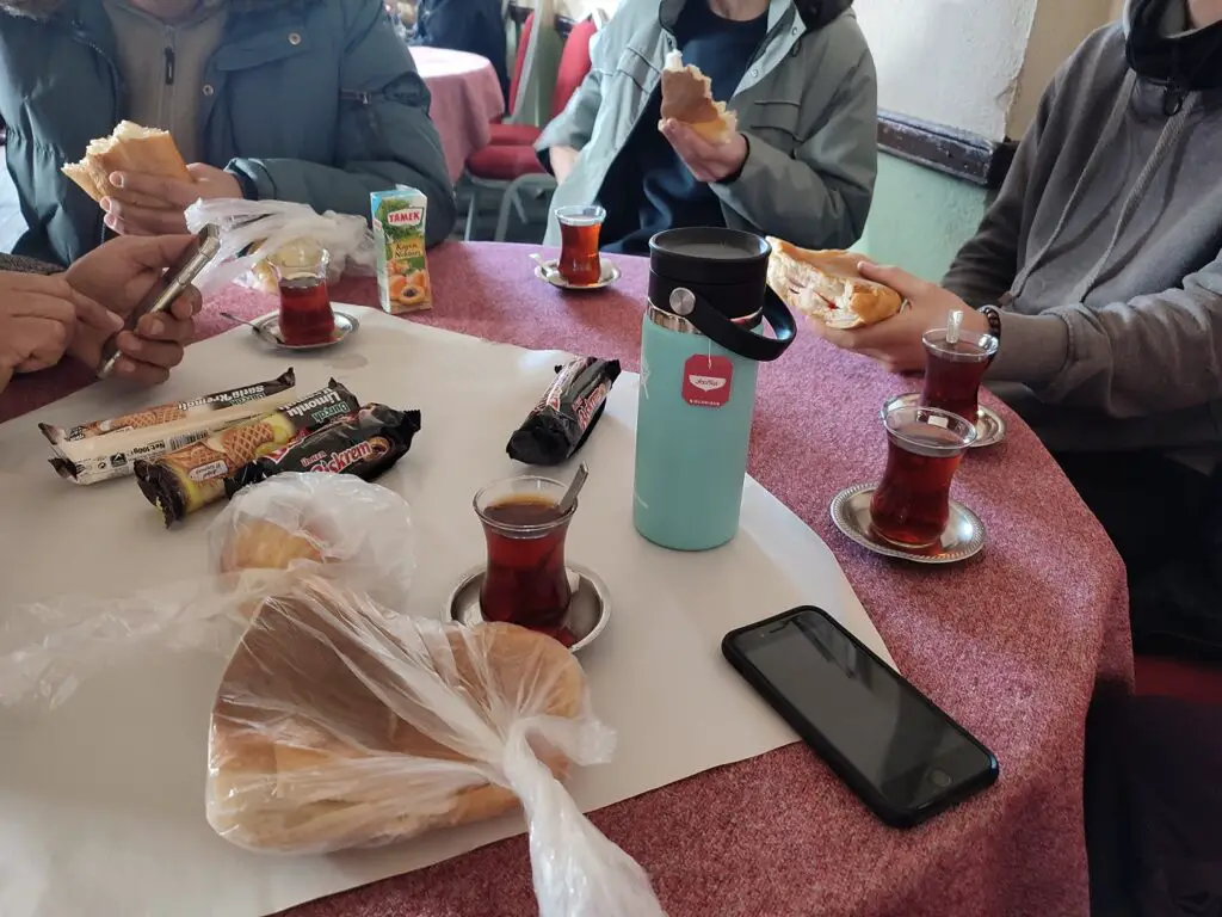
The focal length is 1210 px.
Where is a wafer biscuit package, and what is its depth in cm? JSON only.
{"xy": [158, 430], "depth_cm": 81.0}
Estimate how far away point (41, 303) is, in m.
0.874
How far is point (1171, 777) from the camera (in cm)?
77.8
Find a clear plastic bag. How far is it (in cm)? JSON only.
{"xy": [320, 530], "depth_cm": 67.2}
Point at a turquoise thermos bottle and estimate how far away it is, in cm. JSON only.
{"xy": [702, 382], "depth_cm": 67.9}
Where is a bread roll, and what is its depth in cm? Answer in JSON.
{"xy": [353, 737], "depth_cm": 55.2}
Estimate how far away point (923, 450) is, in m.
0.732
